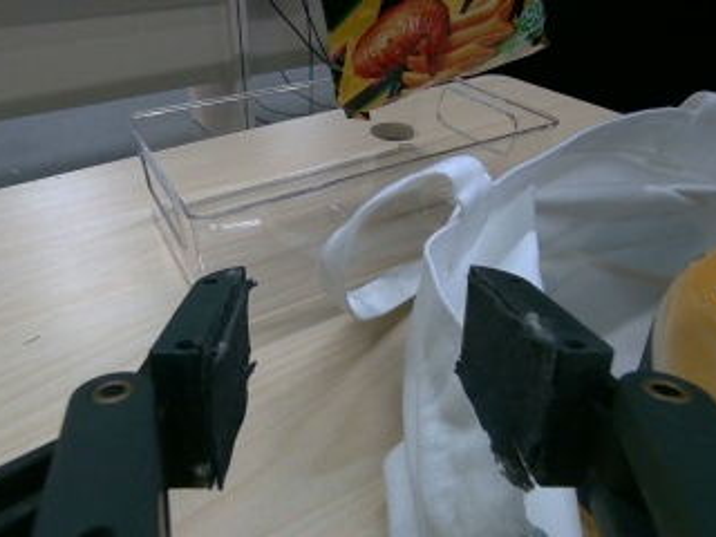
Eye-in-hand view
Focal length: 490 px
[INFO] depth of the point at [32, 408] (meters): 0.224
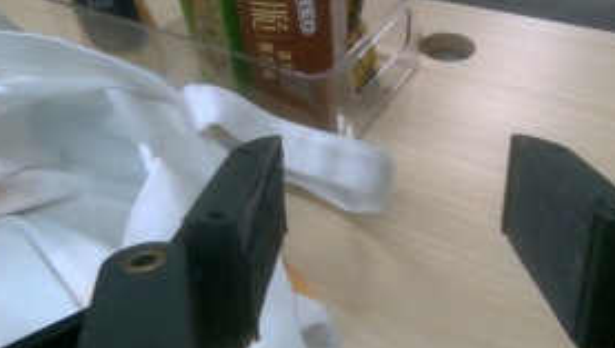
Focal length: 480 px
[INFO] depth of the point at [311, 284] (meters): 0.265
